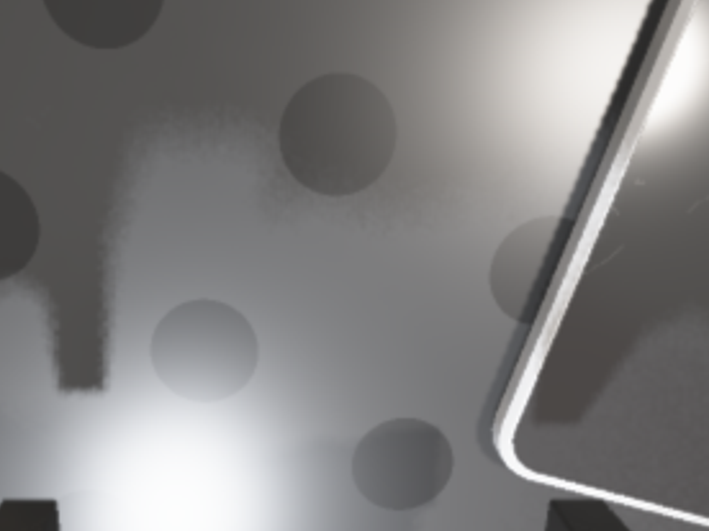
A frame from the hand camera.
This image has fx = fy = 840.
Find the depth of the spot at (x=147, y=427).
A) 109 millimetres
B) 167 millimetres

B

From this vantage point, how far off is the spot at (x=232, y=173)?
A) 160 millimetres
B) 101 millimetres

A

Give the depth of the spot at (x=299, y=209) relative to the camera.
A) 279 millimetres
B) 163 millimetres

B

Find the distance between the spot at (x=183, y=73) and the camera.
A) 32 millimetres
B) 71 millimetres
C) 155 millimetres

C

